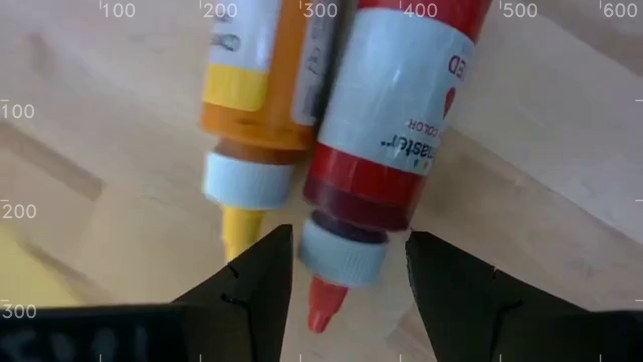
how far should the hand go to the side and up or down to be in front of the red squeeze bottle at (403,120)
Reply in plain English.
10 mm to the right and 42 mm up.
